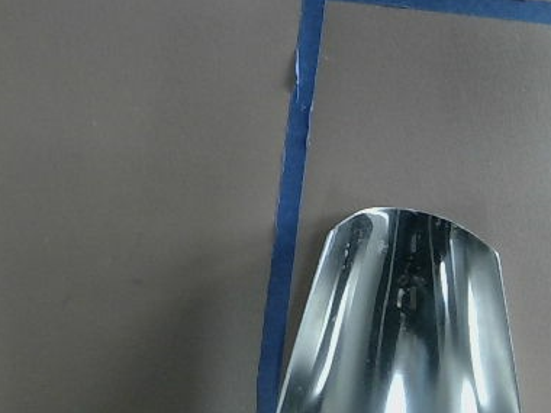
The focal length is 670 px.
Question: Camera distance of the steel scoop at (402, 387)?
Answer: That's 10.8 inches.

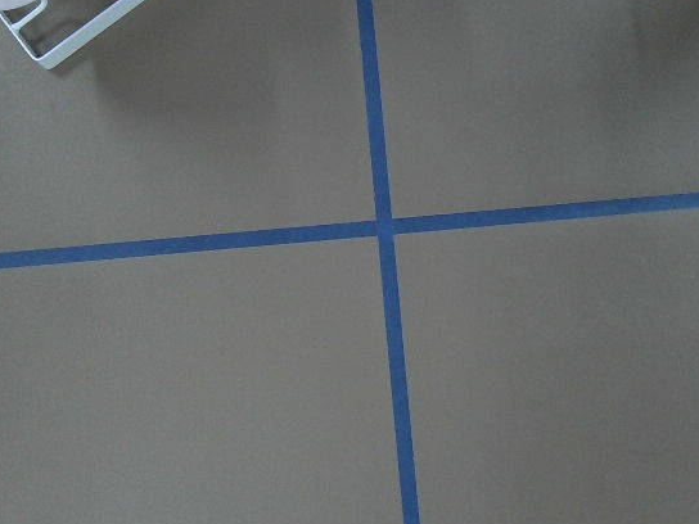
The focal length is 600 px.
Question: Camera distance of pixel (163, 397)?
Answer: That's 14.6 inches.

